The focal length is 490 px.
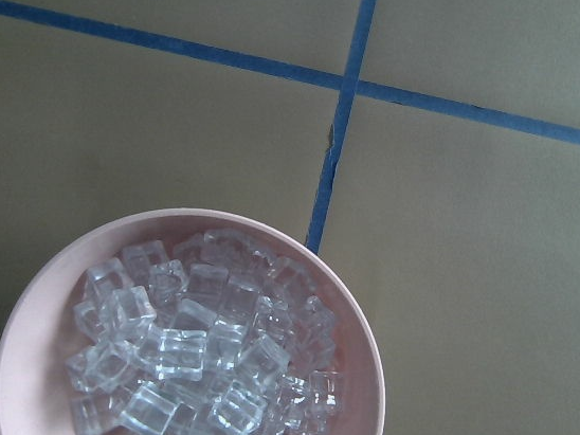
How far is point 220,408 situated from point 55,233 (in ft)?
0.57

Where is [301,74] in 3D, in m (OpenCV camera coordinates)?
(0.008, -0.098, 0.337)

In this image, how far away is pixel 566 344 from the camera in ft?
1.13

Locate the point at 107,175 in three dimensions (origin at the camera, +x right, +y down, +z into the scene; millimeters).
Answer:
(-127, -29, 344)

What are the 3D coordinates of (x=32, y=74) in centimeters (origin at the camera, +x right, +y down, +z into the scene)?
(-17.7, -9.8, 34.1)

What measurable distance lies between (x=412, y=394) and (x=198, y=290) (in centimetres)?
17.4

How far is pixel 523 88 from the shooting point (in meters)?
0.33

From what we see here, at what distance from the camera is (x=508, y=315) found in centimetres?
34.3

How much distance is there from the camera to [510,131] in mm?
336

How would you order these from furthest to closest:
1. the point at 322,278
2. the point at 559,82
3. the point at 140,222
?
the point at 559,82
the point at 322,278
the point at 140,222

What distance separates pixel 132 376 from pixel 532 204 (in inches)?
11.19

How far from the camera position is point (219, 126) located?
0.34 metres

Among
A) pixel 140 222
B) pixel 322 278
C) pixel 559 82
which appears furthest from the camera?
pixel 559 82

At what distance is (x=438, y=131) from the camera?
1.105 ft

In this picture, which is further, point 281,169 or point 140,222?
point 281,169

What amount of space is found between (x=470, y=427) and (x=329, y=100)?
0.25 m

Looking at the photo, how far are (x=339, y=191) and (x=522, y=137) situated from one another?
132 millimetres

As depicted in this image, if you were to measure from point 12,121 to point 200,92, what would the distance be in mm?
132

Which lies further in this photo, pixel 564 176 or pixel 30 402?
pixel 564 176

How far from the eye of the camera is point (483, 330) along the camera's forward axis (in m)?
0.34

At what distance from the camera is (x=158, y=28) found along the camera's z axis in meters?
0.34

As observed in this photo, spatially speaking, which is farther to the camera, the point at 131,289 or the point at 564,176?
the point at 564,176

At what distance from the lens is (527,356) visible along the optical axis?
0.34 meters
